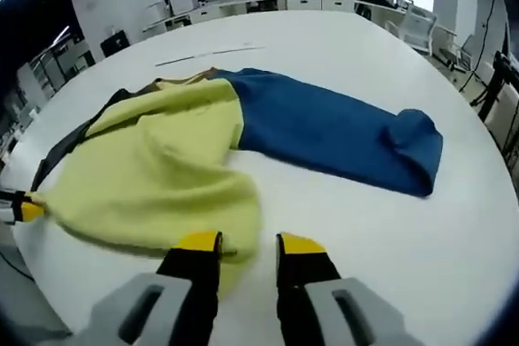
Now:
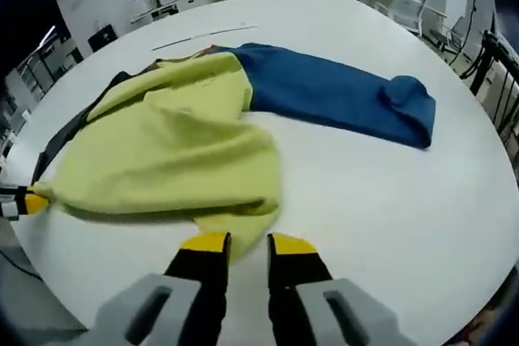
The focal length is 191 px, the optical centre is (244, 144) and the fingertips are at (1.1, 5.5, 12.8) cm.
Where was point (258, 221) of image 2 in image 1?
[234, 268]
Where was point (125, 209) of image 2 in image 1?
[113, 238]
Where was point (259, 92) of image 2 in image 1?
[250, 128]
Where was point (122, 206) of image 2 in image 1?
[111, 235]
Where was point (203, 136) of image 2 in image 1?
[185, 179]
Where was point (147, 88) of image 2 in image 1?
[143, 111]
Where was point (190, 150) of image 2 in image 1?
[172, 191]
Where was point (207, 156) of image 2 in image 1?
[188, 200]
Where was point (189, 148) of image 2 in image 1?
[172, 188]
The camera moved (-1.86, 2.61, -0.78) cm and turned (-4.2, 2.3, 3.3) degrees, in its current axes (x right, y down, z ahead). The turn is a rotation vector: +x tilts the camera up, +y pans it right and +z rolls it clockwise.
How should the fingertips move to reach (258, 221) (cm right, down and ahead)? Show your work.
Same point in image 1: (234, 268)
Lens distortion: too large to triangulate
Depth ≈ 12.4 cm
Right of the camera ≈ 1.0 cm
Down from the camera ≈ 5.3 cm
From the fingertips = (right, down, depth) - fingertips = (1.0, 5.3, 12.4) - (1.1, 5.5, 12.8) = (-0.1, -0.2, -0.4) cm
If I closed now, would that point be between the fingertips? yes
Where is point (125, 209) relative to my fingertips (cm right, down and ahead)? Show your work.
Same point in image 1: (113, 238)
Lens distortion: too large to triangulate
Depth ≈ 14.0 cm
Right of the camera ≈ -10.6 cm
Down from the camera ≈ 5.8 cm
From the fingertips = (right, down, depth) - fingertips = (-10.6, 5.8, 14.0) - (1.1, 5.5, 12.8) = (-11.7, 0.3, 1.2) cm
If I closed now, would that point be between the fingertips? no
